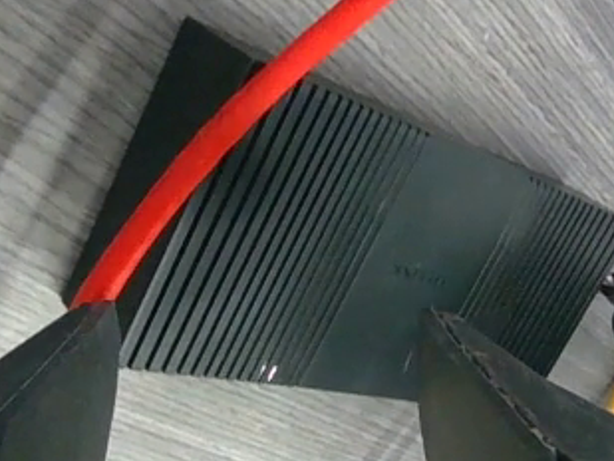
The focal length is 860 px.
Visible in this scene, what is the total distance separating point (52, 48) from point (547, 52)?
0.134 meters

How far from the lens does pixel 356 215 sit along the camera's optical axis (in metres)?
0.182

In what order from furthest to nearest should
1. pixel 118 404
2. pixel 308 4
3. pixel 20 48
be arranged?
pixel 118 404
pixel 308 4
pixel 20 48

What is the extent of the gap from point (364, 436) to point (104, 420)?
0.142 m

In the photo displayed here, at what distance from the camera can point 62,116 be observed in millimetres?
165

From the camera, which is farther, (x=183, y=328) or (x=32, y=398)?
(x=183, y=328)

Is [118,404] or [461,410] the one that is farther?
[118,404]

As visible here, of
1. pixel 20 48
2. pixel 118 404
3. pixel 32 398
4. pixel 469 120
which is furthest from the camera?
pixel 469 120

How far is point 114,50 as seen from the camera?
16.5 cm

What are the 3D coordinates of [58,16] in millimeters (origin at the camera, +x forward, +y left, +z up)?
(157, 46, 40)

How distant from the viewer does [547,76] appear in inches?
9.26

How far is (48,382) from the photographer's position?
10.3 cm

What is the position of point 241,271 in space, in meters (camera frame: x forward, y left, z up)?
(0.172, 0.013, -0.008)

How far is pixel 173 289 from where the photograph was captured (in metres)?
0.163

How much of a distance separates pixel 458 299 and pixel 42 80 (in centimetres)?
11.3

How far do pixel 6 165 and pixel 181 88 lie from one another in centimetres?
3.7

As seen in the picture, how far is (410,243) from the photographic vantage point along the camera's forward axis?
0.642ft

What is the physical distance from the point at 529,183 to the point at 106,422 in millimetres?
119

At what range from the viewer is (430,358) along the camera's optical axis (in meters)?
0.132

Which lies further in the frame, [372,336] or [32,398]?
[372,336]

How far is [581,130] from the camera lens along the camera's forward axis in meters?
0.253

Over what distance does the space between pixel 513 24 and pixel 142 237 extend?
12.3cm

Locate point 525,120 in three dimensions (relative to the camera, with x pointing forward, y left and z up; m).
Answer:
(0.239, -0.060, 0.031)
